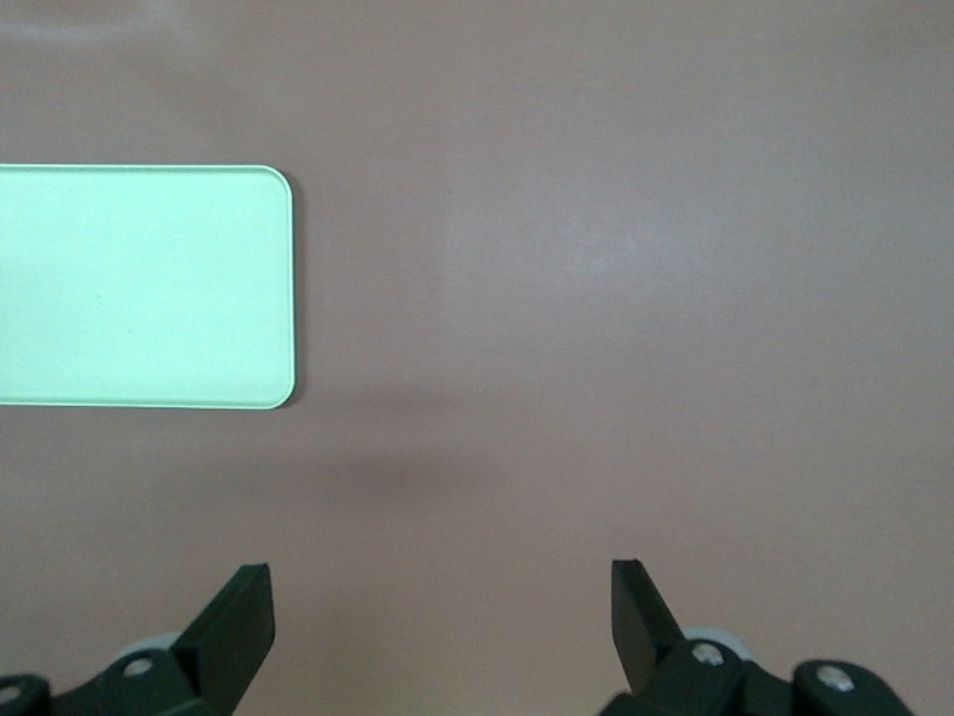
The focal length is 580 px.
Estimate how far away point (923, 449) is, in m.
0.629
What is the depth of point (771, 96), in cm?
60.0
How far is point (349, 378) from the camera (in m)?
0.646
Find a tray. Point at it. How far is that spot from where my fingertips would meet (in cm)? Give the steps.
Where the fingertips would meet: at (442, 570), depth ≈ 16.4 cm
Tray: at (146, 291), depth ≈ 64.0 cm
Forward = object depth - fingertip depth = 64.0 - 16.4 = 47.6 cm
Right of the fingertips ≈ -36.2 cm
Down from the fingertips ≈ -13.7 cm
Total distance = √(forward² + right² + down²) = √(47.6² + (-36.2)² + (-13.7)²) = 61.4 cm
